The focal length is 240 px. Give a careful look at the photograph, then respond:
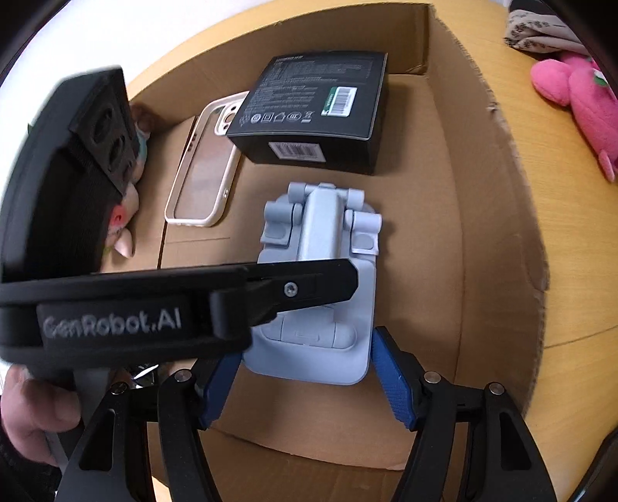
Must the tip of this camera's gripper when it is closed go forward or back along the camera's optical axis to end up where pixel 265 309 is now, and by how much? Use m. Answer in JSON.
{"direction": "back", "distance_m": 0.062}

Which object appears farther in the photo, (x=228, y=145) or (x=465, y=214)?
(x=228, y=145)

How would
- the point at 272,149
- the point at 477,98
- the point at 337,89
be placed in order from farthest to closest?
the point at 272,149 > the point at 337,89 > the point at 477,98

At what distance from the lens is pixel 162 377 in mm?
176

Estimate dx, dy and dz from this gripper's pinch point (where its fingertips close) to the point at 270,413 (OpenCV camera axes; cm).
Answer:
(-2.7, 6.8, 1.3)

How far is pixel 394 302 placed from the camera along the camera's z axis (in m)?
0.13

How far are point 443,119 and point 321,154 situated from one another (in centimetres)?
9.9

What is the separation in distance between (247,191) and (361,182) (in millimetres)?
87

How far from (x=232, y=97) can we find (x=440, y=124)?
0.658 feet

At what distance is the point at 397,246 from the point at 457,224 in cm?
4.1

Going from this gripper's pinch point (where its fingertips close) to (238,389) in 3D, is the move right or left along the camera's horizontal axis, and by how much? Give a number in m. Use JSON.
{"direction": "left", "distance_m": 0.052}

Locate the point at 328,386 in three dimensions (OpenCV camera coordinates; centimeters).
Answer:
(1.3, 7.5, 13.4)

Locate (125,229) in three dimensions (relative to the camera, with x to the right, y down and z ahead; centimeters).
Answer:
(-20.8, -4.0, 21.2)

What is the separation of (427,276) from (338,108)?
0.11 meters

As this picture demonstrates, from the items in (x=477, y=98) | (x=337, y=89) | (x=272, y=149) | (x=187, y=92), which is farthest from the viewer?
(x=187, y=92)

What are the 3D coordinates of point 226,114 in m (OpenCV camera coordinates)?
(-0.082, -0.153, 0.197)

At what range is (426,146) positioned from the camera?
0.14 meters

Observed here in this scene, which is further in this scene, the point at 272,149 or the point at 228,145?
the point at 228,145

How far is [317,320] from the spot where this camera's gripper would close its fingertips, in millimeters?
24

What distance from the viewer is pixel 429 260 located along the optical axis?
0.413 feet

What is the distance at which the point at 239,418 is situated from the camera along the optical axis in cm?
14.9

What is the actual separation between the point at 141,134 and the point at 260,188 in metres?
0.20

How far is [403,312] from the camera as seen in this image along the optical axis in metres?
0.13

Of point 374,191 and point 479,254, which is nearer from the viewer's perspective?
point 479,254

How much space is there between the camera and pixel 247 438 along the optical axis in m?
0.14

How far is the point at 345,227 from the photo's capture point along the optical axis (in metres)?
0.12

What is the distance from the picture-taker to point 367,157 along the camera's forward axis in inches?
4.97
